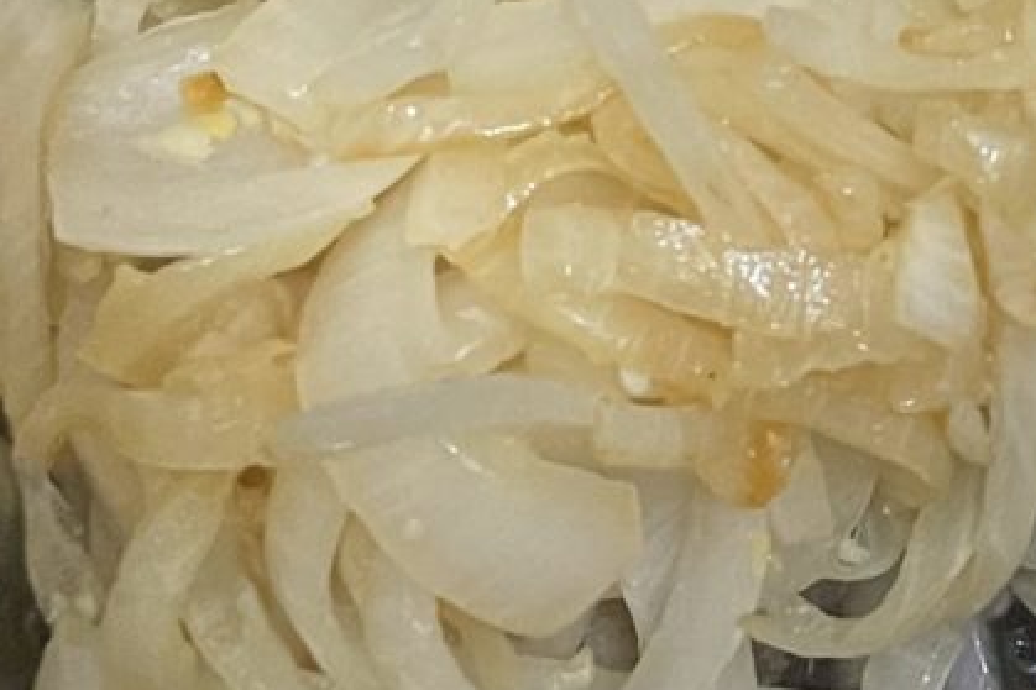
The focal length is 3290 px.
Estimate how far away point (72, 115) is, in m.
0.275
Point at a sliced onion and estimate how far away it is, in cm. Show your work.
Position in the image: (443, 483)
Endpoints: (320, 270), (567, 621)
Apparent span = √((567 − 320)² + (621 − 270)²) = 429 px
Actual span ≈ 3.5 cm
Depth = focal length × actual span ÷ apparent span = 3290 × 3.5 ÷ 429 = 26.8 cm
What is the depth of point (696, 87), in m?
0.273
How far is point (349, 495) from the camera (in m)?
0.267
